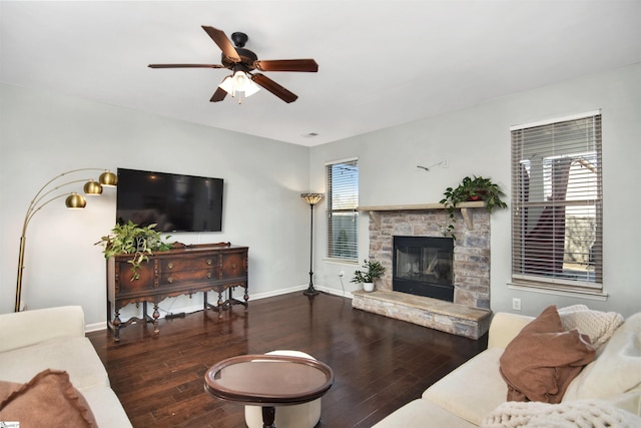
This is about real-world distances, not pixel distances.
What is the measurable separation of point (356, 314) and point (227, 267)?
1868 millimetres

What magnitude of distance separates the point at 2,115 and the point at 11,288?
5.80ft

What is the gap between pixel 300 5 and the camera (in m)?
2.11

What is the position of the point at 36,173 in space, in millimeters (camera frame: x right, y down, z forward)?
(-3067, -433, 3480)

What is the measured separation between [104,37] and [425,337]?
4044 mm

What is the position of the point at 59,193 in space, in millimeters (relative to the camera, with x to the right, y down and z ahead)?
(-2926, -225, 3613)

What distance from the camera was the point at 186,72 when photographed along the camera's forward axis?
9.96ft

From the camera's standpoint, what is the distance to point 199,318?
4246 millimetres

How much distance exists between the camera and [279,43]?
2557 mm

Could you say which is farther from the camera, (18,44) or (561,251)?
(561,251)

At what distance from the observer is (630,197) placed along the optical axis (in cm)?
291

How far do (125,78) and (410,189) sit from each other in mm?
3645

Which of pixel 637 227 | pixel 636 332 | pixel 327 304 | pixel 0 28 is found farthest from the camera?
pixel 327 304

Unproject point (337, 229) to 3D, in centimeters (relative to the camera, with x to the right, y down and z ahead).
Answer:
(30, 27, 578)

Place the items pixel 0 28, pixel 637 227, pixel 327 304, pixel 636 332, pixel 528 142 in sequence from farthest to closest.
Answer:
pixel 327 304 → pixel 528 142 → pixel 637 227 → pixel 0 28 → pixel 636 332

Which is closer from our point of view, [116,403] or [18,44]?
[116,403]

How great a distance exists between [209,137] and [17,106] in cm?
208

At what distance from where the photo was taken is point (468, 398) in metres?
1.58

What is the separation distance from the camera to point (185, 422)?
2051 mm

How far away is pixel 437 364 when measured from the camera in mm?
2885

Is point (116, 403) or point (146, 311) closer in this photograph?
point (116, 403)

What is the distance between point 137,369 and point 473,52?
3926mm

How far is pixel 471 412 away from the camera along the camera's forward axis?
58.6 inches
